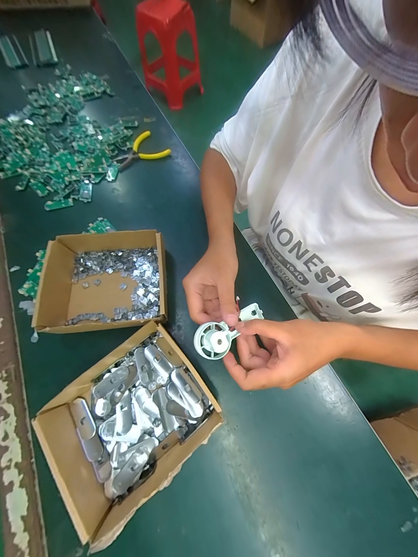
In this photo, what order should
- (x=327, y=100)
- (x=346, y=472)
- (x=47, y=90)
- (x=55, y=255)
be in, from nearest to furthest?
1. (x=327, y=100)
2. (x=346, y=472)
3. (x=55, y=255)
4. (x=47, y=90)

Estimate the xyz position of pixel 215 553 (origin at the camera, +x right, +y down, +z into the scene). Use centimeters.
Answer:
(0.7, 30.5, 21.7)

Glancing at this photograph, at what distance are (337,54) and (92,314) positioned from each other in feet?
1.330

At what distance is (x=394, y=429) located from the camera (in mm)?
690

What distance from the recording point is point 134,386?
0.879 ft

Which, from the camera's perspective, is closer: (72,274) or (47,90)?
(72,274)

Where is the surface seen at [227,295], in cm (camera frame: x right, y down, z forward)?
(2.2, 2.0, 23.5)

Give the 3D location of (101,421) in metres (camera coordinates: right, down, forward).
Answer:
(-0.137, 0.182, 0.250)

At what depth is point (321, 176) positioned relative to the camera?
0.719ft

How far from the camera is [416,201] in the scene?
0.156m

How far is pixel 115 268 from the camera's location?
33.2 centimetres

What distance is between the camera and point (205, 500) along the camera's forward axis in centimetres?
23.1

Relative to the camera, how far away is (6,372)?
0.899 ft

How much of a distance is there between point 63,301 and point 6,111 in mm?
693

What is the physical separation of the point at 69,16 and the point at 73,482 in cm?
113.5

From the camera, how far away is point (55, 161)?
403 millimetres

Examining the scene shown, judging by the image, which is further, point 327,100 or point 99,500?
point 99,500

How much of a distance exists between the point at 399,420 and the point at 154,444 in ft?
3.140

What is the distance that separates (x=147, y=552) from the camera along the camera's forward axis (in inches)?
8.45

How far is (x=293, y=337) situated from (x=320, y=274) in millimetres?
119

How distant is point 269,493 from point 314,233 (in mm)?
320

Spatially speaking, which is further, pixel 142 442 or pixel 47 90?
pixel 47 90

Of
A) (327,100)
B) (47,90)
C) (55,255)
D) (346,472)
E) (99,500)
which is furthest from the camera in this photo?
(47,90)
